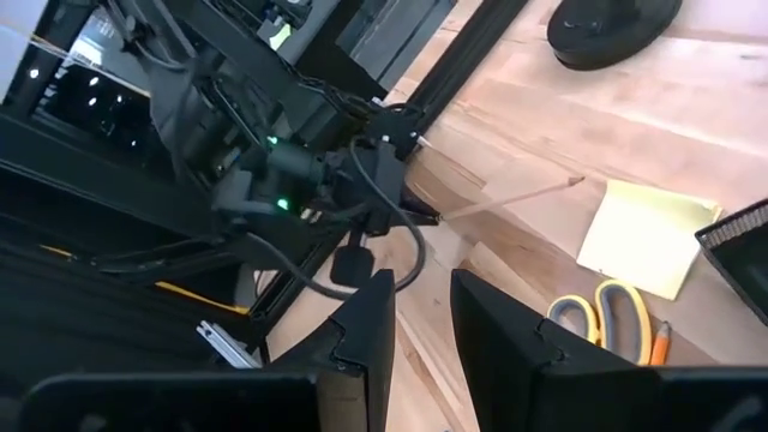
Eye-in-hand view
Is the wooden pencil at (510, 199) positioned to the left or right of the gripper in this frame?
right
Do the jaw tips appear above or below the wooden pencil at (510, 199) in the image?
below
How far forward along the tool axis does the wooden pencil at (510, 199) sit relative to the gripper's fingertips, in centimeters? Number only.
29.8
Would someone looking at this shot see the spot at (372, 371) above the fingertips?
no
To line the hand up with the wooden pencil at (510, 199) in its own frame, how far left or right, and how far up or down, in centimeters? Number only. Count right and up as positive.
[11.5, -7.3]
